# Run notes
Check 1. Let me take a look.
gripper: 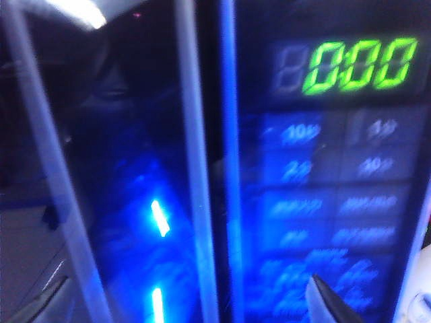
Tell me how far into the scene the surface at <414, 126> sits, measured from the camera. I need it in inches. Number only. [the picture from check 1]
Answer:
4.2
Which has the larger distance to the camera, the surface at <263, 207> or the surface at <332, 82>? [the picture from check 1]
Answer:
surface at <263, 207>
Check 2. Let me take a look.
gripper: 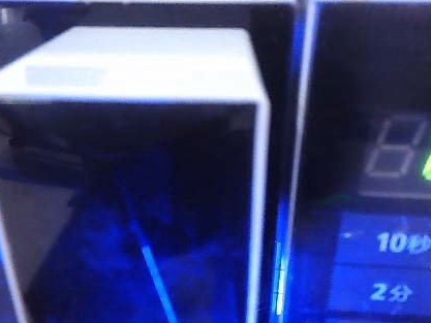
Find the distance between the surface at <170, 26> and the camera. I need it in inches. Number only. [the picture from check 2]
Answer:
3.1
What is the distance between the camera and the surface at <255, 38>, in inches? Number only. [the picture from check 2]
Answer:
3.2
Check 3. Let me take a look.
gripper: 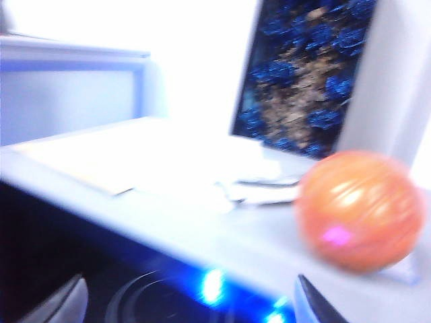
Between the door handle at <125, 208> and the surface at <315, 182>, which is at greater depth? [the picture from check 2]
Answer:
surface at <315, 182>
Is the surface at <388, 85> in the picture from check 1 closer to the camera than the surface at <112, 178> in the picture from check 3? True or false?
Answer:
true
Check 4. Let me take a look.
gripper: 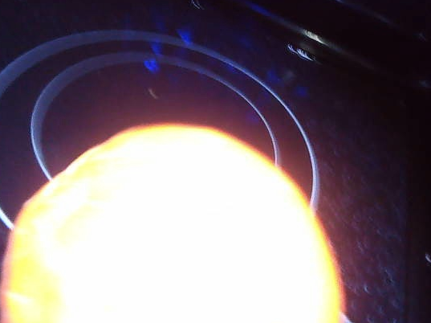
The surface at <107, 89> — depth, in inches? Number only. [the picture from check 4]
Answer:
7.0
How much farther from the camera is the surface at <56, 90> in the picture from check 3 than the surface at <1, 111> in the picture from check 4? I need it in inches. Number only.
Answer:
16.2
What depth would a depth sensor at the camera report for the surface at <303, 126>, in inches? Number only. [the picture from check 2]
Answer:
3.6
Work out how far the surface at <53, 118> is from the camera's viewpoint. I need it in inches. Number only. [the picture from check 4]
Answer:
6.2
